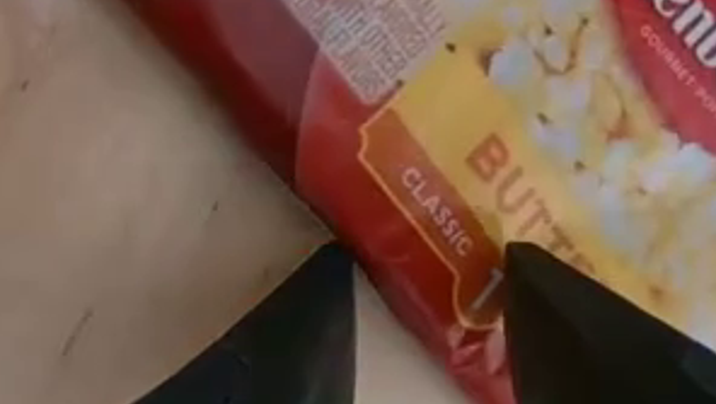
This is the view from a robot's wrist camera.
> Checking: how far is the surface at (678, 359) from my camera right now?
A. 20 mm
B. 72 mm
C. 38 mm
B.
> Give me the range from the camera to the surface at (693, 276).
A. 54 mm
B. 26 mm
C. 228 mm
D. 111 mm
D.
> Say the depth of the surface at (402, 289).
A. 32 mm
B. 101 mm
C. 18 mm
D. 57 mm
B.
